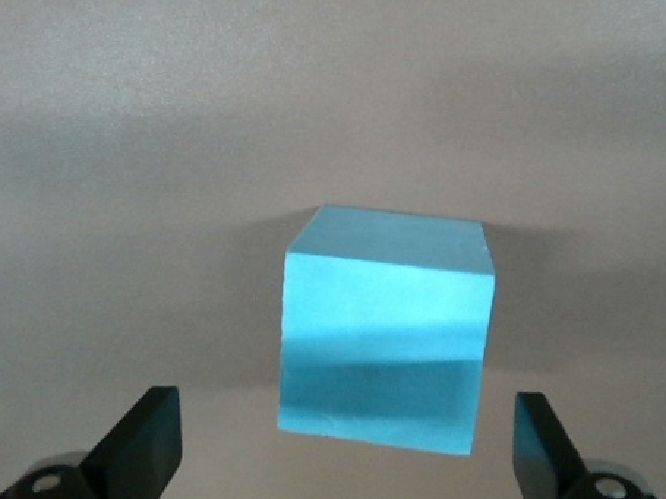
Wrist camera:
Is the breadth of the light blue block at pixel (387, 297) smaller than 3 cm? No
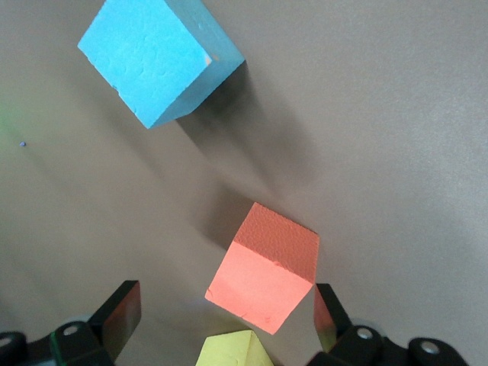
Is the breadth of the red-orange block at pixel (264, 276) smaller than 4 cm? No
